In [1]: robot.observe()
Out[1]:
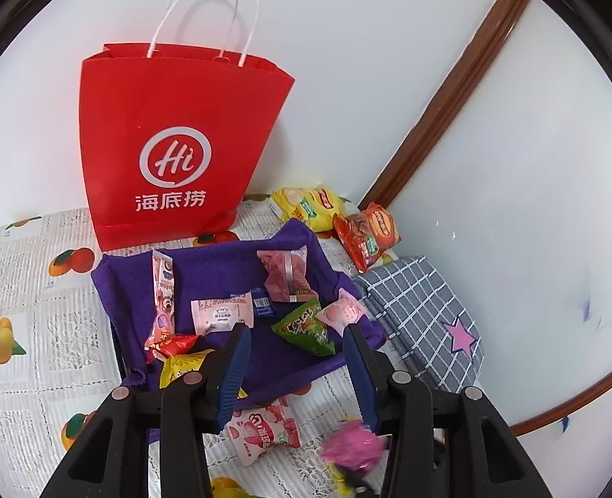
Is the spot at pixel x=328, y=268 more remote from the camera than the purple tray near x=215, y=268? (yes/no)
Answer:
yes
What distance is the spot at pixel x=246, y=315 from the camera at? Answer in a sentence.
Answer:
The depth of the spot at pixel x=246, y=315 is 11 inches.
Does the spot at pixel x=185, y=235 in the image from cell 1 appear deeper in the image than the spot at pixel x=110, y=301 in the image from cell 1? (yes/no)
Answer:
yes
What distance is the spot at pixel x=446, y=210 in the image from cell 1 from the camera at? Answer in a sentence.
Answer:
The estimated depth of the spot at pixel x=446, y=210 in the image from cell 1 from the camera is 23 inches.
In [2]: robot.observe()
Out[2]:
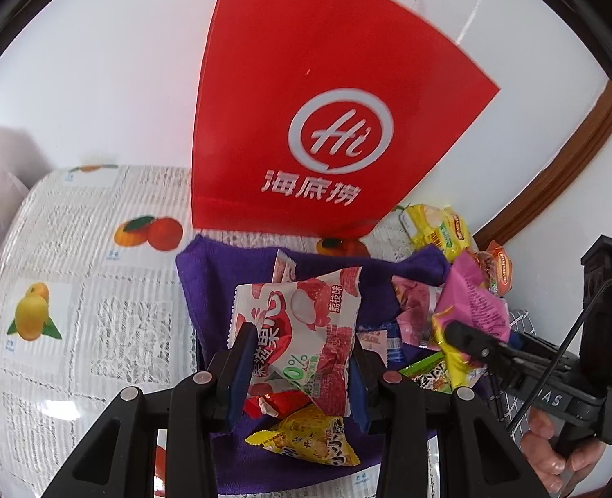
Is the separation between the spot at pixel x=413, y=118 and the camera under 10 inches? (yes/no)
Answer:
yes
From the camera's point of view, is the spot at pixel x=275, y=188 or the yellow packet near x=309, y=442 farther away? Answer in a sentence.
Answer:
Of the yellow packet near x=309, y=442 and the spot at pixel x=275, y=188, the more distant from the viewpoint is the spot at pixel x=275, y=188.
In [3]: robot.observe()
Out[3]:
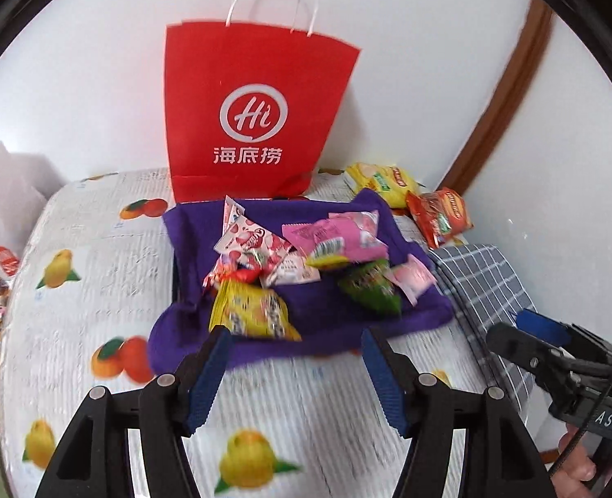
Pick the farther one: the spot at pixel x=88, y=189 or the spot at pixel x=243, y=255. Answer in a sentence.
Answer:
Ranking the spot at pixel x=88, y=189 and the spot at pixel x=243, y=255 by depth, the farther comes out as the spot at pixel x=88, y=189.
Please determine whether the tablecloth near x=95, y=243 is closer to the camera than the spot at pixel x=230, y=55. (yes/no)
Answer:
no
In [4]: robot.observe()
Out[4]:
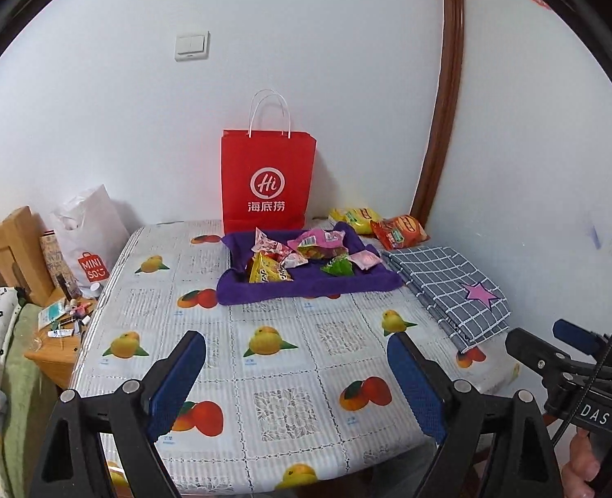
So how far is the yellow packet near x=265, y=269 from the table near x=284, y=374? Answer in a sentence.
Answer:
The table near x=284, y=374 lies at a distance from the yellow packet near x=265, y=269 of about 8 inches.
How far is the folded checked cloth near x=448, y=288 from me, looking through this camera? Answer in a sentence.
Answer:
Judging by eye, the folded checked cloth near x=448, y=288 is 21 inches from the camera.
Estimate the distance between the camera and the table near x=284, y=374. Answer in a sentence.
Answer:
The table near x=284, y=374 has a depth from the camera of 13 inches.
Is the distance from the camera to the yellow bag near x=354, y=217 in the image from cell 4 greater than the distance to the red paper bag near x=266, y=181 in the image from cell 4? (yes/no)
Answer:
yes
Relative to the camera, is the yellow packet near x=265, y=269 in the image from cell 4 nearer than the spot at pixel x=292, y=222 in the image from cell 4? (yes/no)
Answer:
yes
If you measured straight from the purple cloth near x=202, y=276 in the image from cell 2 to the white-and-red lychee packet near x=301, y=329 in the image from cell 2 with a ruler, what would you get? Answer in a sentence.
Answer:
Between the purple cloth near x=202, y=276 in the image from cell 2 and the white-and-red lychee packet near x=301, y=329 in the image from cell 2, the distance is 5 inches.
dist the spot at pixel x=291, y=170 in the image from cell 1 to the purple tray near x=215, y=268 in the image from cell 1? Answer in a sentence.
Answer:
distance from the spot at pixel x=291, y=170 in the image from cell 1 to the purple tray near x=215, y=268 in the image from cell 1 is roughly 11 inches
